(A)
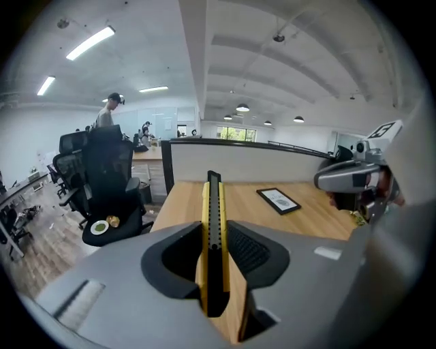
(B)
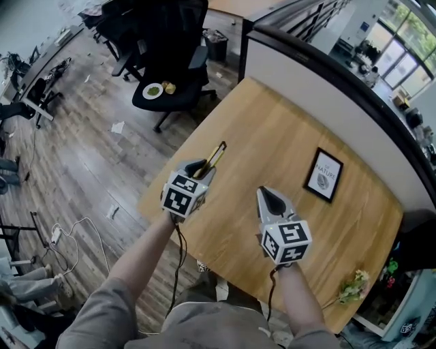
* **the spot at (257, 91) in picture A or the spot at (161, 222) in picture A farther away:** The spot at (257, 91) in picture A.
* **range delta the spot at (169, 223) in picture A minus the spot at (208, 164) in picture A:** -31cm.
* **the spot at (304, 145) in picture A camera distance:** 506cm.
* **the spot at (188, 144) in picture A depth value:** 58cm.
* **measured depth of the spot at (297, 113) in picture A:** 505cm.
